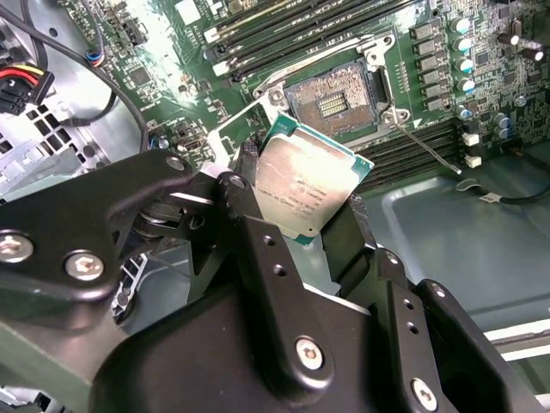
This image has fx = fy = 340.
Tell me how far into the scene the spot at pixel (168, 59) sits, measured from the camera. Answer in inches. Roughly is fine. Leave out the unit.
9
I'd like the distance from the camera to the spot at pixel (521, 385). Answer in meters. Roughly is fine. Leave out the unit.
0.09
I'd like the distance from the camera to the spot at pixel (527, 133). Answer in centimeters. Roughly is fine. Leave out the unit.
26
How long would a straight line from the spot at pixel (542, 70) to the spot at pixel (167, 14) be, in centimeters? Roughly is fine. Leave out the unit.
26
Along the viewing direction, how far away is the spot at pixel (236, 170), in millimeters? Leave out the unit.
133
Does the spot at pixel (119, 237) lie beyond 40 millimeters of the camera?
yes
